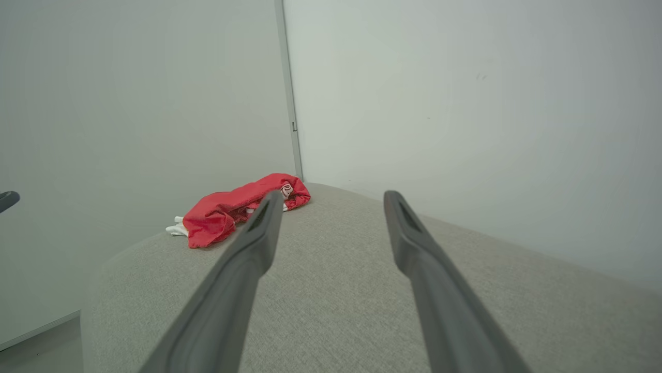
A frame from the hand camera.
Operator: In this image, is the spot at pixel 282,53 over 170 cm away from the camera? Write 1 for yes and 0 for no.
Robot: 0
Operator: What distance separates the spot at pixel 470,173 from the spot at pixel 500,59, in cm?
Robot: ~23.6 cm
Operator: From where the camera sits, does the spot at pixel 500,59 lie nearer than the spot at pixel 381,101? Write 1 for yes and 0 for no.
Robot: 1
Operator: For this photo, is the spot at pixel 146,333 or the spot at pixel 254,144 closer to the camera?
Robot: The spot at pixel 146,333
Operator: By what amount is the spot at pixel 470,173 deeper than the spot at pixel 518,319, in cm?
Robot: ~32.0 cm
